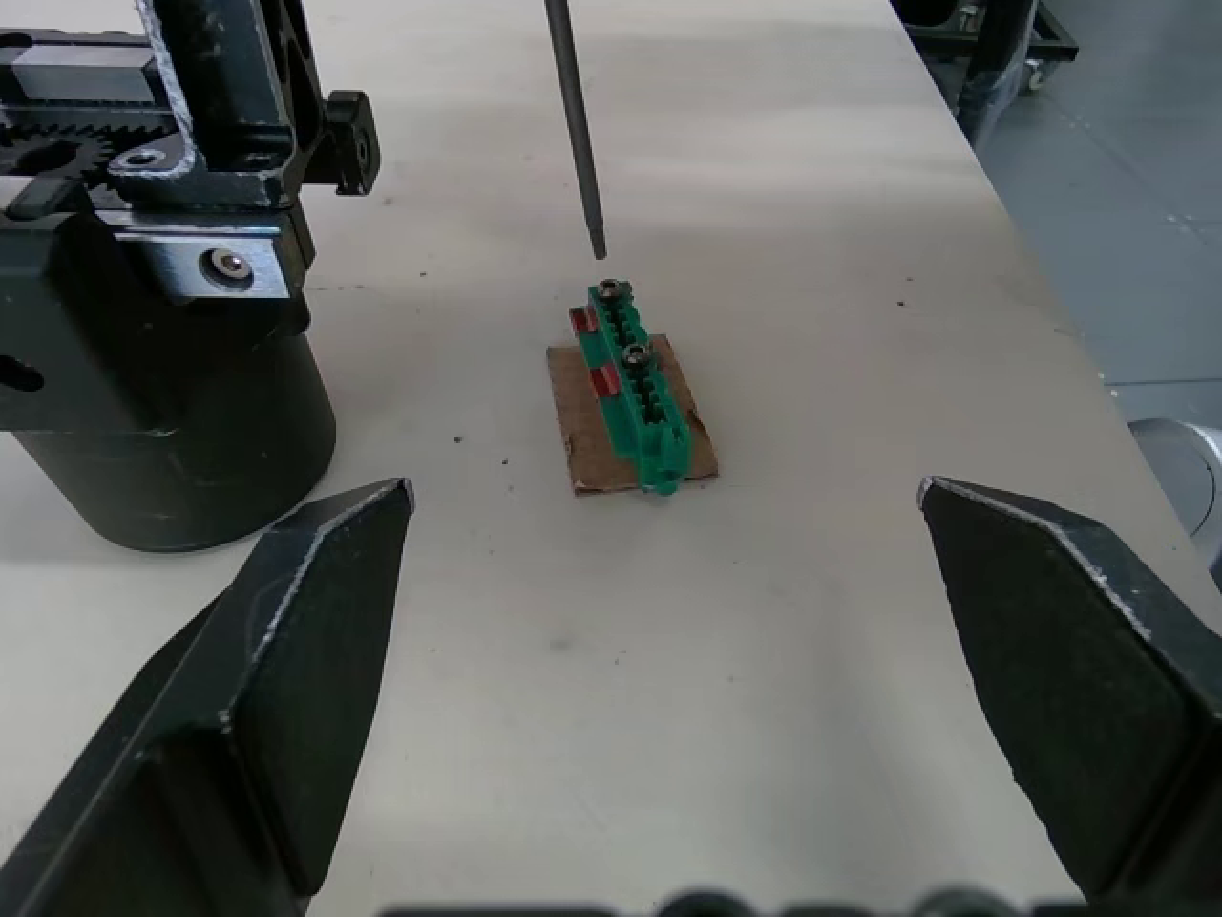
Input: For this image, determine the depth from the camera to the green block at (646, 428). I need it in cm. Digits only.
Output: 13.1
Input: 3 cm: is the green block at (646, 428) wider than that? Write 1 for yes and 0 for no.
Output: 0
